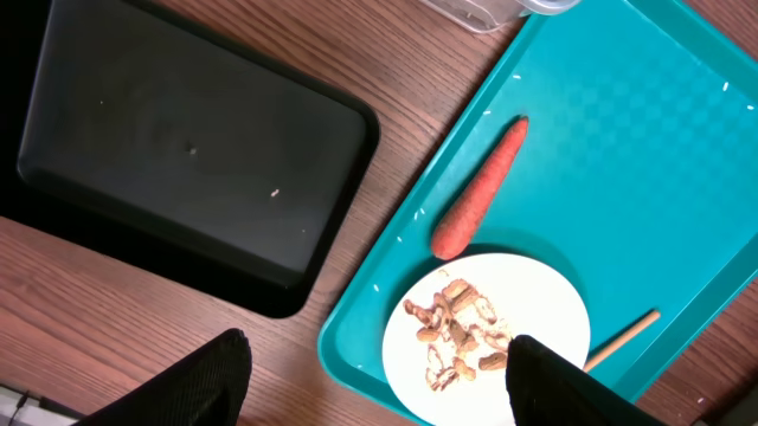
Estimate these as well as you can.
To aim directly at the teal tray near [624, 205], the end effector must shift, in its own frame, down.
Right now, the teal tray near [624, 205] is 32.1 cm from the gripper tips.
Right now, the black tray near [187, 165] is 27.8 cm from the gripper tips.
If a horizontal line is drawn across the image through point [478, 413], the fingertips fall above it.
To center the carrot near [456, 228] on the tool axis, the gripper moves 6.1 cm right and 7.4 cm down.
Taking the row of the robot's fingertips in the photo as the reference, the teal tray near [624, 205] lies above it.
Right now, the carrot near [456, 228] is 22.4 cm from the gripper tips.
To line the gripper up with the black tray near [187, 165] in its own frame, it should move 15.7 cm left and 2.9 cm down.
